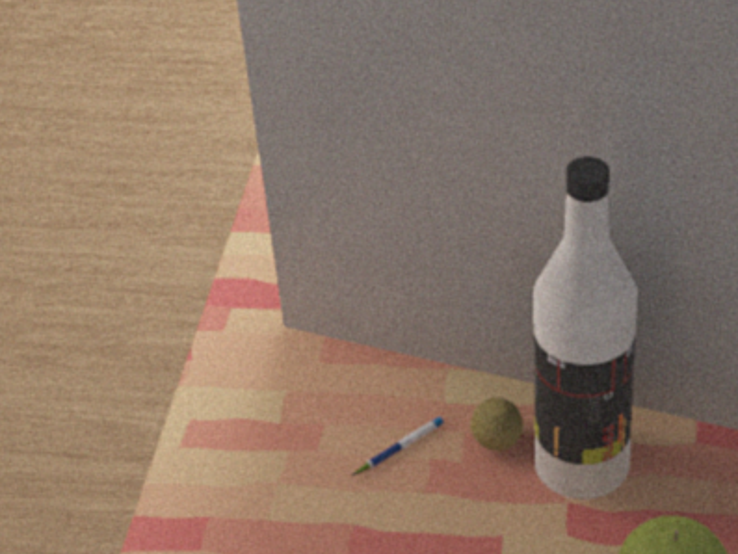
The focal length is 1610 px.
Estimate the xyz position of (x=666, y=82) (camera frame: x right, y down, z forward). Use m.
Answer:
(0.208, -0.136, 1.114)

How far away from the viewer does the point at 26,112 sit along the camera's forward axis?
276.6cm

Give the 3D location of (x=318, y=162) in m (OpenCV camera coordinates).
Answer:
(-0.040, -0.092, 1.295)

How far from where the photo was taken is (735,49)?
1074 millimetres

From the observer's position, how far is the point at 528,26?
1.128 meters

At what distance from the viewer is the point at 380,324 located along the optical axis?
1.393m

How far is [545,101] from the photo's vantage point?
1166mm

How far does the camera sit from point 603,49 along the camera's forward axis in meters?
1.116

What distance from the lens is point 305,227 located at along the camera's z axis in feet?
4.428

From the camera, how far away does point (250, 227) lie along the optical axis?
5.081 ft

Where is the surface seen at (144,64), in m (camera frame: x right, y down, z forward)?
(-0.394, -0.374, 2.852)

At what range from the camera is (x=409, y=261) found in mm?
1329
